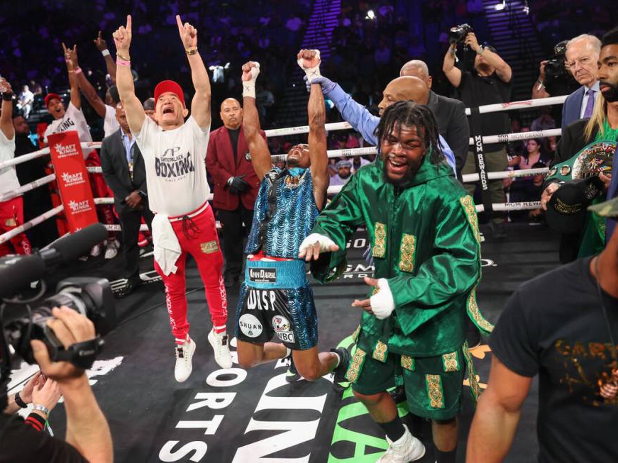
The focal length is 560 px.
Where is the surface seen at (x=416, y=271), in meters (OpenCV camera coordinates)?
(0.41, 0.15, 2.18)

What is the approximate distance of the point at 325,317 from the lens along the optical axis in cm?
390

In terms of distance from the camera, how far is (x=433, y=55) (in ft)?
27.0

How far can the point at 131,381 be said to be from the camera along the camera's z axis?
336cm

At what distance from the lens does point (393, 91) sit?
8.96ft

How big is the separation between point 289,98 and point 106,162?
471 centimetres

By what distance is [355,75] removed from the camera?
26.1 feet

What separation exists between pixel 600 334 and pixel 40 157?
206 inches

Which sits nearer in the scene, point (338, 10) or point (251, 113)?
point (251, 113)

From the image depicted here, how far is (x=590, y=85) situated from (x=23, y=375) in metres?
3.80

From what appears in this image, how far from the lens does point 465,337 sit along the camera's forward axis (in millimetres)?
2239

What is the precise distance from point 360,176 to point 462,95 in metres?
2.99

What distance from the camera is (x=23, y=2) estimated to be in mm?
10673

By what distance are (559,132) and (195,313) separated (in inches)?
125

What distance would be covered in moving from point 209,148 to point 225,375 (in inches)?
81.0

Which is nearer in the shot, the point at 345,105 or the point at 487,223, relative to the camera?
the point at 345,105

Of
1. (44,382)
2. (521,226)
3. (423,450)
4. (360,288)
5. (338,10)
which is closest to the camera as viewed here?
(44,382)

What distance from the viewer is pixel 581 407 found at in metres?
1.27

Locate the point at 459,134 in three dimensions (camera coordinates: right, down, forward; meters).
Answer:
(1.04, -0.67, 3.91)

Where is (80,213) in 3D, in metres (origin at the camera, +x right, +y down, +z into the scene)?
(-2.08, -0.16, 5.08)

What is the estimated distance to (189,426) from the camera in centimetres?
286

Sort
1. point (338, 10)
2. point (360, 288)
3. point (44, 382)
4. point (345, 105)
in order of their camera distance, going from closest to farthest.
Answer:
point (44, 382)
point (345, 105)
point (360, 288)
point (338, 10)

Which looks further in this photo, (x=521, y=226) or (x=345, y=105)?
(x=521, y=226)
